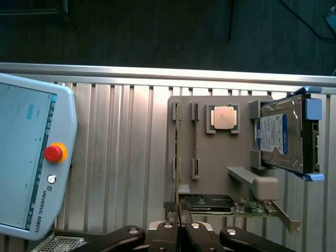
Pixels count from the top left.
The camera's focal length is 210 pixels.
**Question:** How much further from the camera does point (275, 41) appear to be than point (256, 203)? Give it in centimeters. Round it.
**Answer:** roughly 93 cm

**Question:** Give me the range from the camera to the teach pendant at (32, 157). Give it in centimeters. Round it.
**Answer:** roughly 39 cm

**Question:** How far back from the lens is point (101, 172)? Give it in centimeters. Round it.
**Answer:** roughly 42 cm

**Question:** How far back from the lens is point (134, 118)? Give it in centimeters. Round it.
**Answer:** roughly 42 cm

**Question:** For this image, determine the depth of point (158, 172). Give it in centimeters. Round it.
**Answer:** roughly 41 cm

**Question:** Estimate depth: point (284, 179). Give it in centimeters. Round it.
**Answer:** roughly 41 cm

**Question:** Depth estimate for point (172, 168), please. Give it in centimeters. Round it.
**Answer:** roughly 41 cm

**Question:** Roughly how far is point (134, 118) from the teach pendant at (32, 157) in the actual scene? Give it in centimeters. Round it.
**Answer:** roughly 21 cm

